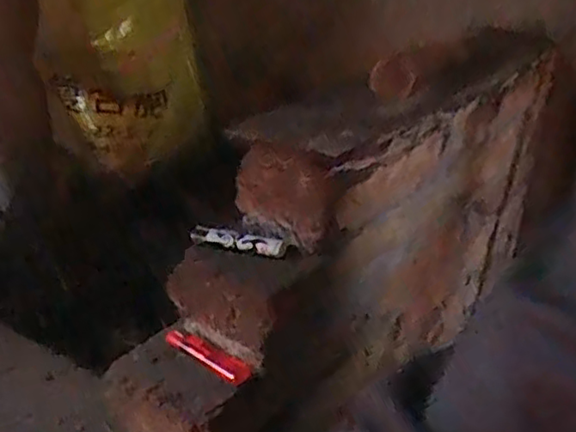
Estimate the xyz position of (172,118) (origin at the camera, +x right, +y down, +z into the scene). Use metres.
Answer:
(-0.213, -0.178, 1.175)

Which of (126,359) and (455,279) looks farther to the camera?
(455,279)

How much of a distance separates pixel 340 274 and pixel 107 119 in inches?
25.85

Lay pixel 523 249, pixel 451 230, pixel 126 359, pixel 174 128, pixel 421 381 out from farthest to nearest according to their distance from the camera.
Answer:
pixel 174 128 → pixel 523 249 → pixel 451 230 → pixel 126 359 → pixel 421 381

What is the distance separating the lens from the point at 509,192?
1.000 meters

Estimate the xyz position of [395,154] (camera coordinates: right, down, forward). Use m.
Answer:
(0.097, -0.056, 0.595)

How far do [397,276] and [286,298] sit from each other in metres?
0.210

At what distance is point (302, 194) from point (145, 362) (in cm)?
19.0

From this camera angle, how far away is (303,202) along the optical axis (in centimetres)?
53.7

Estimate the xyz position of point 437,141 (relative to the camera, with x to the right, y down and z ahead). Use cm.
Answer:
(15.3, -7.7, 68.0)

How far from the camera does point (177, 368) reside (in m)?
0.508

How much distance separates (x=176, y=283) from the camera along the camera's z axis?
0.545 m

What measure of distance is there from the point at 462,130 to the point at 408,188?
0.144 metres

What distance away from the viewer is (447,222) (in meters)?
0.789

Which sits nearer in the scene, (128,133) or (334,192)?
(334,192)

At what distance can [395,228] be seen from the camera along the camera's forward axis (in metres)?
0.648

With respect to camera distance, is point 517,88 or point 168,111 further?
point 168,111

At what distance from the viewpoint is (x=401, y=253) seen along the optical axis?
68.1cm

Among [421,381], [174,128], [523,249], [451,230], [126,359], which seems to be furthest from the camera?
[174,128]

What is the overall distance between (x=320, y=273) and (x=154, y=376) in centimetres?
16.2

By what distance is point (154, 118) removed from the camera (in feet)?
3.703

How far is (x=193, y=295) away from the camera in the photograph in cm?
53.1
